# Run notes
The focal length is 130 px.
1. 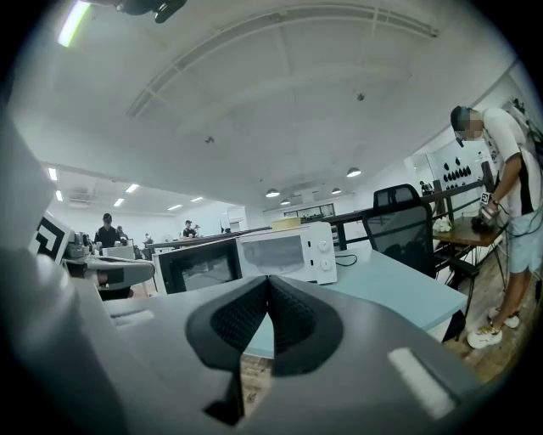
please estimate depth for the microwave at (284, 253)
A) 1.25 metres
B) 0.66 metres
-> B)
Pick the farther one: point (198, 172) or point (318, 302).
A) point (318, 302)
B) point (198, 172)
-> B)
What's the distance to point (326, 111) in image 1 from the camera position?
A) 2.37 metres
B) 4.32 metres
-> A)
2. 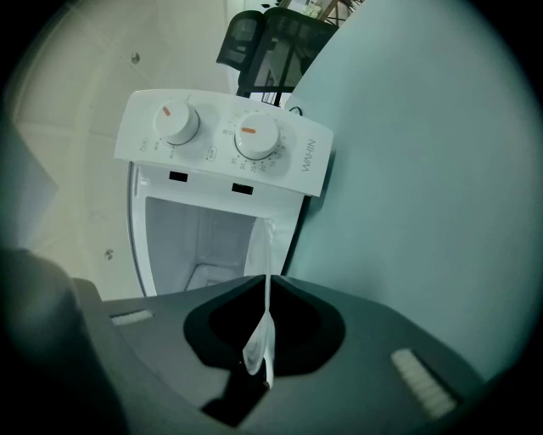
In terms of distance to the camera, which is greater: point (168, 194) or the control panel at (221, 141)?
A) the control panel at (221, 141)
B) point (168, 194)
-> B)
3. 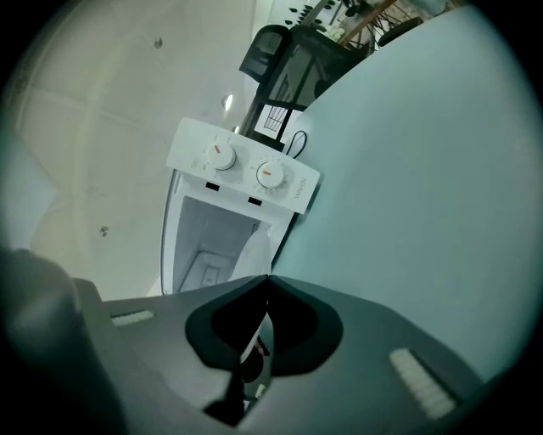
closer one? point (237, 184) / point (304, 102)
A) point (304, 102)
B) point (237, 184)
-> B)
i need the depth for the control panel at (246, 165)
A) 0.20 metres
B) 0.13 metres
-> A)
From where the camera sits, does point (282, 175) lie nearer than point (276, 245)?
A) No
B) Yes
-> B)
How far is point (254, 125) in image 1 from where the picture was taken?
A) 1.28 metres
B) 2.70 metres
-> B)
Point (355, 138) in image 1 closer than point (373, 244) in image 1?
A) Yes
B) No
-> B)
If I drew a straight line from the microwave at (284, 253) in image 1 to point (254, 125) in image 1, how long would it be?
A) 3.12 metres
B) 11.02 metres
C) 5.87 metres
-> A)
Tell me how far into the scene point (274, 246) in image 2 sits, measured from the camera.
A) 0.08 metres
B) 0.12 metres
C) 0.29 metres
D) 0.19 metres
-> D)
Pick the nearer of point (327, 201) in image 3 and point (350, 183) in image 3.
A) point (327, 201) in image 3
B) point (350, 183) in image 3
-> B)
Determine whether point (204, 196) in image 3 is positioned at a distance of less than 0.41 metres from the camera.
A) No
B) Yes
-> B)
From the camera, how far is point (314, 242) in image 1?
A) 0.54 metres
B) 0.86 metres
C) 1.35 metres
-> A)
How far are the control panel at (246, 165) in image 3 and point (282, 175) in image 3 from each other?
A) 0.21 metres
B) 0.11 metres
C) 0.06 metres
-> C)
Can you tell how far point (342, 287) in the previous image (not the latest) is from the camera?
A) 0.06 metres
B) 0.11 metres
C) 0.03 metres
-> B)
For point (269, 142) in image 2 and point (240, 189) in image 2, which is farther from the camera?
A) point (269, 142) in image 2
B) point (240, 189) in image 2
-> B)
